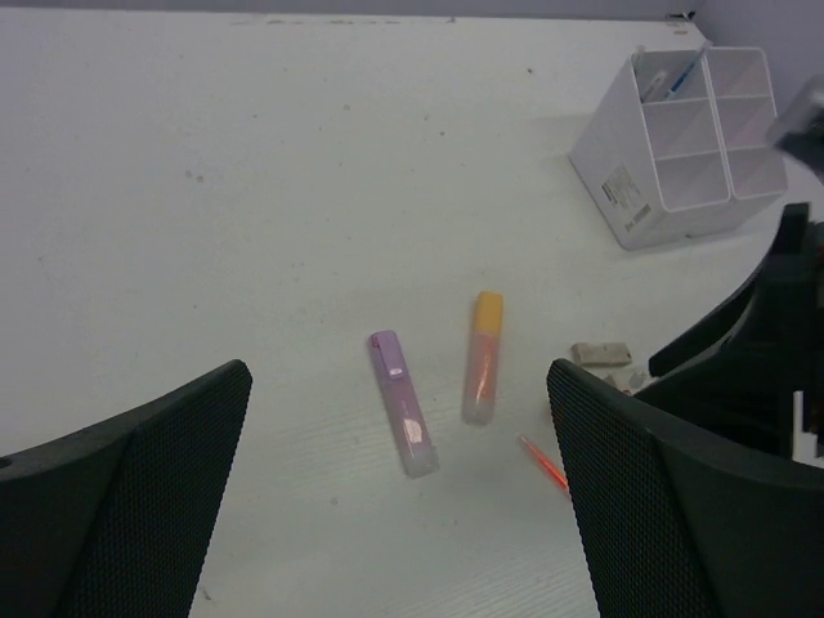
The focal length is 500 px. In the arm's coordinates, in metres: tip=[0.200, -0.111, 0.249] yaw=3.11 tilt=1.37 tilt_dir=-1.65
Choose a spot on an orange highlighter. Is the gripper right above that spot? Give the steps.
Orange highlighter: pixel (482, 372)
Going straight down, the gripper lands at: (334, 515)
Offset right in the picture: about 0.113 m
Offset up in the picture: about 0.112 m
Picture right, in the arm's axes = (cos(yaw), sin(yaw)) = (cos(3.11), sin(3.11)) = (-1.000, 0.032)
Picture up, in the arm's axes = (-sin(yaw), cos(yaw)) = (-0.032, -1.000)
Move = offset right * picture right + offset up * picture up = 0.113 * (-1.000, 0.032) + 0.112 * (-0.032, -1.000) = (-0.117, -0.108) m
Goal = tip + move = (0.200, -0.111) + (-0.117, -0.108) = (0.083, -0.219) m
Length of the move = sqrt((-0.117)^2 + (-0.108)^2) = 0.159 m
Lined up (within 0.02 m)? 0.159 >= 0.02, so no
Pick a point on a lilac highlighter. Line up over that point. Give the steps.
Lilac highlighter: pixel (416, 449)
Going straight down, the gripper lands at: (334, 515)
Offset right in the picture: about 0.059 m
Offset up in the picture: about 0.047 m
Picture right, in the arm's axes = (cos(yaw), sin(yaw)) = (cos(3.11), sin(3.11)) = (-1.000, 0.032)
Picture up, in the arm's axes = (-sin(yaw), cos(yaw)) = (-0.032, -1.000)
Move = offset right * picture right + offset up * picture up = 0.059 * (-1.000, 0.032) + 0.047 * (-0.032, -1.000) = (-0.061, -0.045) m
Goal = tip + move = (0.200, -0.111) + (-0.061, -0.045) = (0.139, -0.156) m
Length of the move = sqrt((-0.061)^2 + (-0.045)^2) = 0.076 m
Already lined up (within 0.02 m)? 0.076 >= 0.02, so no
